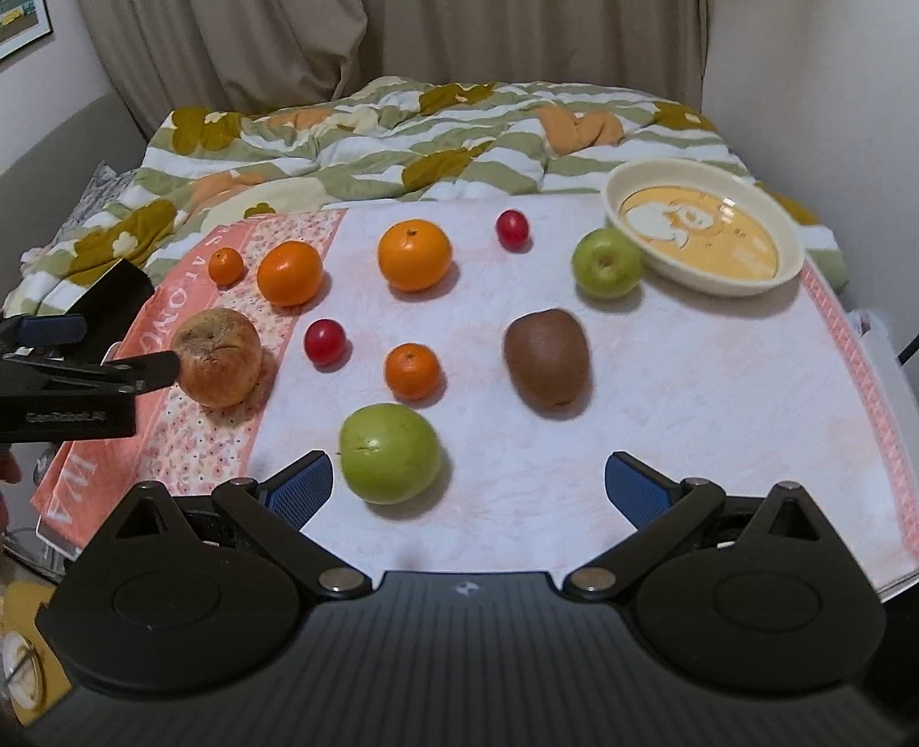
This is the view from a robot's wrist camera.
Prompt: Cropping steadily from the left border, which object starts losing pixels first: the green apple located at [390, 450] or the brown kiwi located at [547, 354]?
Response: the green apple

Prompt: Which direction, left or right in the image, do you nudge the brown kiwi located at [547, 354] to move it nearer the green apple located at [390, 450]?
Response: left

